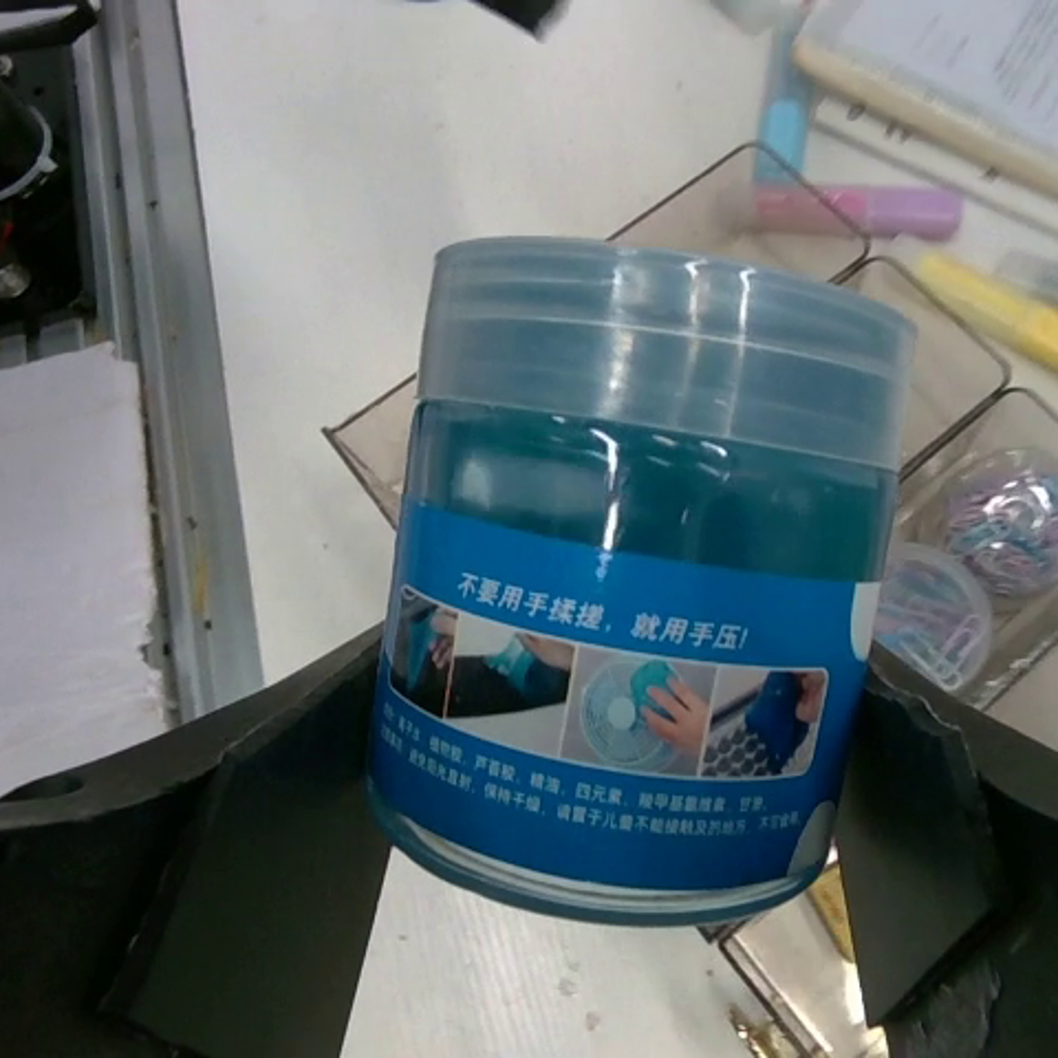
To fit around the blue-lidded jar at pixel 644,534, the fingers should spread 5.7 centimeters.
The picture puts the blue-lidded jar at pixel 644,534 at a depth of 8.7 centimeters.
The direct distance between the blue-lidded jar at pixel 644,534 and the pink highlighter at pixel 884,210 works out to 38.5 centimeters.
